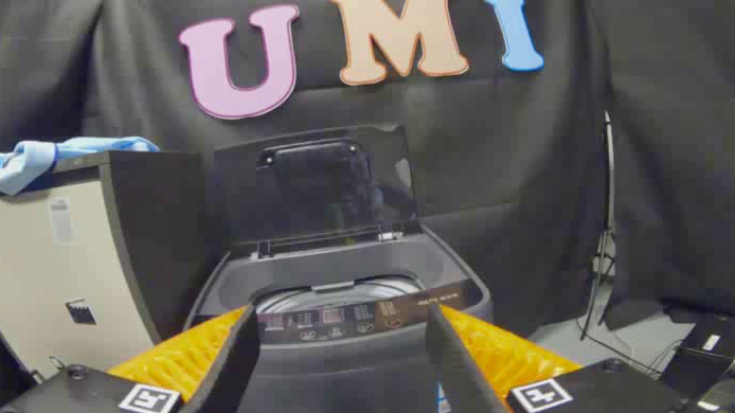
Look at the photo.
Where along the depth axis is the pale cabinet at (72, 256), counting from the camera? Depth: 26.3 centimetres.
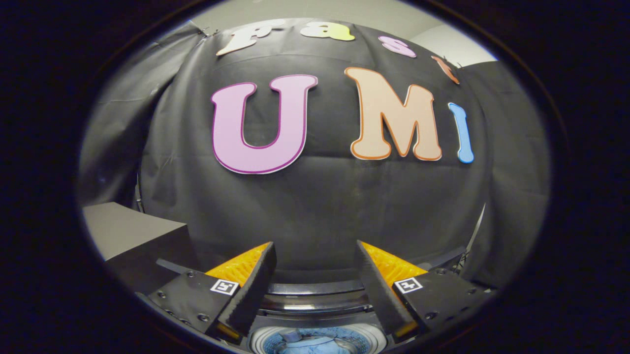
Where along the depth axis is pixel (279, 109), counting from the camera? Depth: 34.4 centimetres.
